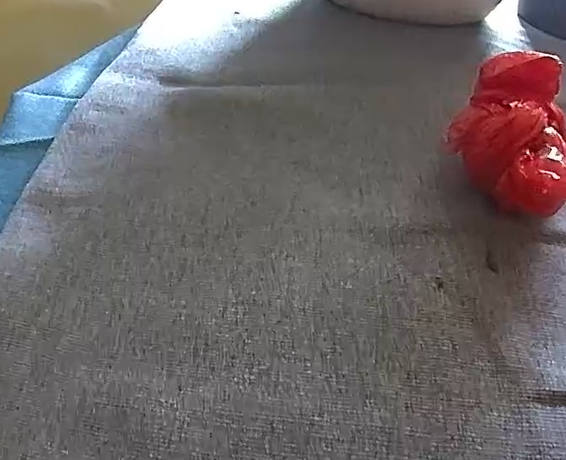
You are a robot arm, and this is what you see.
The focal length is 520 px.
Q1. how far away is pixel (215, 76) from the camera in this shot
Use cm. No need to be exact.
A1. About 27 cm.

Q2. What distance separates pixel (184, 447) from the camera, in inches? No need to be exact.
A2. About 5 in.

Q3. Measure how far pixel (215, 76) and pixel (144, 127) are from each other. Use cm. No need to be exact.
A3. About 6 cm.

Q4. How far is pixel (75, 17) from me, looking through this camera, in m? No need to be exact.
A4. About 0.41 m.

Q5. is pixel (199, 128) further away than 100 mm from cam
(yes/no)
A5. Yes.

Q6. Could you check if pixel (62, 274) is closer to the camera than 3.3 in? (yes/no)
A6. No.

